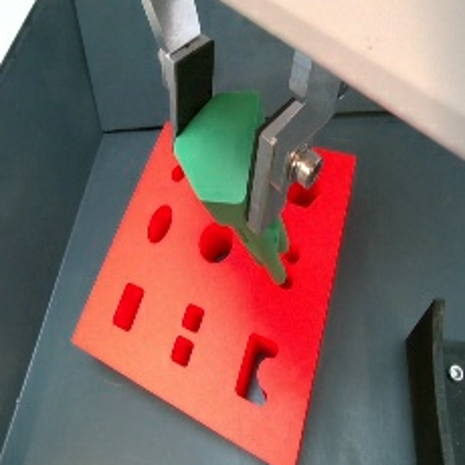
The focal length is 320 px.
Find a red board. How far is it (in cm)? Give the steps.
Pixel: (176, 304)
Opposite edges: (101, 270), (323, 315)
Size in pixels = sqrt((323 - 101)**2 + (315 - 270)**2) = 227 px
True size ~ 22.8 cm
Depth = focal length * true size / size in pixels = 320 * 22.8 / 227 = 32.1 cm
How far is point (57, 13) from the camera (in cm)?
44.7
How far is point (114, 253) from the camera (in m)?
0.352
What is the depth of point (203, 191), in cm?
13.6
